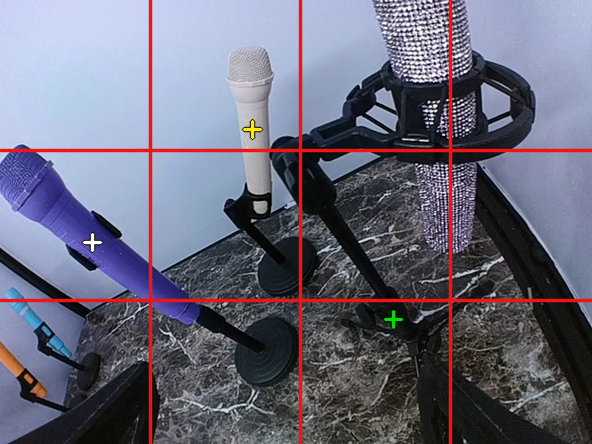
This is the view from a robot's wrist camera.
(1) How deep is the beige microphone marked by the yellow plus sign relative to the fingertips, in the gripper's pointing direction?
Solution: Roughly 28.7 centimeters.
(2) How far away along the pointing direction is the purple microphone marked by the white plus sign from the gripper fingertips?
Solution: Roughly 13.2 centimeters.
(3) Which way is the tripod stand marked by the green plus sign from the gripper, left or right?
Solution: Right.
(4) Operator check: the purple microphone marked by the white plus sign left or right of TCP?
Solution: Left.
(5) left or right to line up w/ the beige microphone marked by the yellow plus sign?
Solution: Left.
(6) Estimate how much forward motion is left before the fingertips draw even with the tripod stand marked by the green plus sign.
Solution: Roughly 12.8 centimeters.
